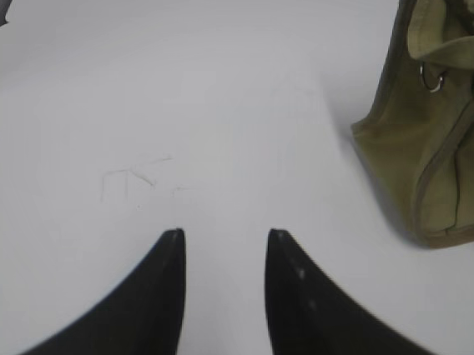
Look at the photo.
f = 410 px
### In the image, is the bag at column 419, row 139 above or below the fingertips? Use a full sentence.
In the image, the bag at column 419, row 139 is above the fingertips.

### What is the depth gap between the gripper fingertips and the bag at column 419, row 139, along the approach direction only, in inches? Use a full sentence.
Ignoring sideways offset, the bag at column 419, row 139 is ahead of the fingertips along the approach axis by 9.7 in.

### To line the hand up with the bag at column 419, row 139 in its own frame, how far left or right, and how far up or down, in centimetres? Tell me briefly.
Move 17.5 cm to the right and 4.5 cm down.

